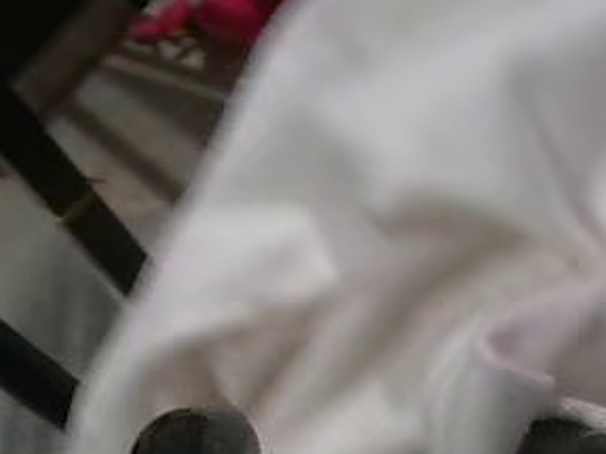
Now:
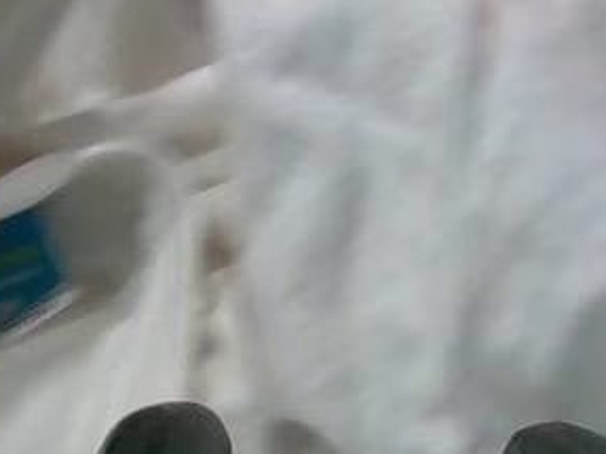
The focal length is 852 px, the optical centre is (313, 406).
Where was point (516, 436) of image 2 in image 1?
moved
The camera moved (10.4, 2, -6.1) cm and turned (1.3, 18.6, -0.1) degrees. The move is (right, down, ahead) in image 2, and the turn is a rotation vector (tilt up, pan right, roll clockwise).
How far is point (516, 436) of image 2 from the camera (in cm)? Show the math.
Same point in image 1: it moved, so can't triangulate
Depth: about 9.5 cm
